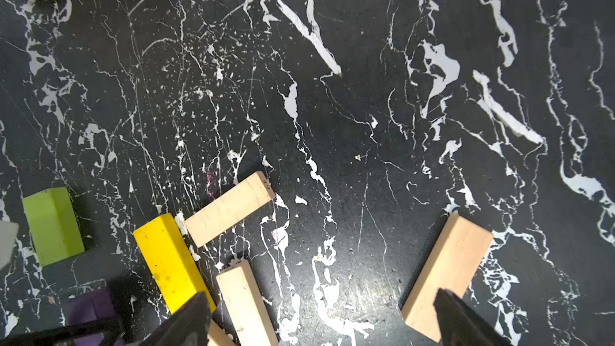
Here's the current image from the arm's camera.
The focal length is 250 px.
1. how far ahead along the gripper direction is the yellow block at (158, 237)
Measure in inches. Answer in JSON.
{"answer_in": 3.9}
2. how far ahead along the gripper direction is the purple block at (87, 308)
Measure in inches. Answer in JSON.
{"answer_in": 2.5}
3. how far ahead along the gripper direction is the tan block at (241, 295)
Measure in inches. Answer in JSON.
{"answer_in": 2.9}
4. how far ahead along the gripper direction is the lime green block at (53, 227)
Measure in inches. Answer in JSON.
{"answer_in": 4.2}
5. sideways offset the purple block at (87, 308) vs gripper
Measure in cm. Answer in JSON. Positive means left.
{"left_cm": 19.3}
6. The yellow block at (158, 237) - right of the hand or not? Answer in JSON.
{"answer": false}
